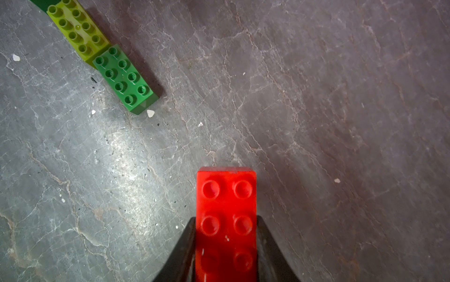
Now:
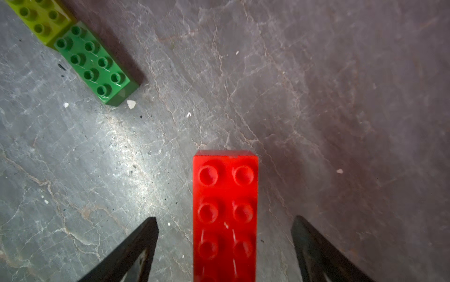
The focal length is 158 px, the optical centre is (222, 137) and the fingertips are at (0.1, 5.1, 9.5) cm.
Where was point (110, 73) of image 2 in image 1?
[137, 86]
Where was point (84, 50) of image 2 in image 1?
[117, 66]
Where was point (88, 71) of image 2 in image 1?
[118, 83]
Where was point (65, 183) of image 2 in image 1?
[83, 183]
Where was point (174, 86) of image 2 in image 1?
[189, 99]
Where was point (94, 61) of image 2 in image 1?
[124, 76]
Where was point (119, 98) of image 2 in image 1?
[140, 108]
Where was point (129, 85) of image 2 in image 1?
[151, 96]
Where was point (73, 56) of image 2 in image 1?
[107, 71]
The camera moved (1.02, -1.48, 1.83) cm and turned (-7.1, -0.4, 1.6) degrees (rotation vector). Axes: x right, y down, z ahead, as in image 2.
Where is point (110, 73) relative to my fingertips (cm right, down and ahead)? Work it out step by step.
Same point in image 1: (137, 86)
Lens distortion: small
With the camera's turn undone = (137, 86) rotated by (7.1, 0.4, -1.6) degrees = (133, 66)
Parallax in x = 133 - 110 = 23 px
Pixels from centre = 133 - 222 = -89 px
Depth = (focal length · move right - pixels from centre · move ahead) / parallax = (158 · 1.02 - (-89) · 1.83) / 23 = (161.16 - (-162.87)) / 23 = 324.03 / 23 = 14.1 cm
Right of the camera ≈ -10.1 cm
Down from the camera ≈ -5.4 cm
Offset = (right, down, depth) - fingertips = (-10.1, -5.4, 14.1) - (0.1, 5.1, 9.5) = (-10.2, -10.5, 4.6) cm
If I closed now, would that point be between the fingertips? no
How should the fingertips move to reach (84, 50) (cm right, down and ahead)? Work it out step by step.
Same point in image 1: (117, 66)
Lens distortion: small, but non-square pixels can throw off triangulation
Depth by eye ≈ 14.1 cm
Right of the camera ≈ -12.4 cm
Down from the camera ≈ -7.3 cm
Offset = (right, down, depth) - fingertips = (-12.4, -7.3, 14.1) - (0.1, 5.1, 9.5) = (-12.5, -12.4, 4.6) cm
If I closed now, would that point be between the fingertips? no
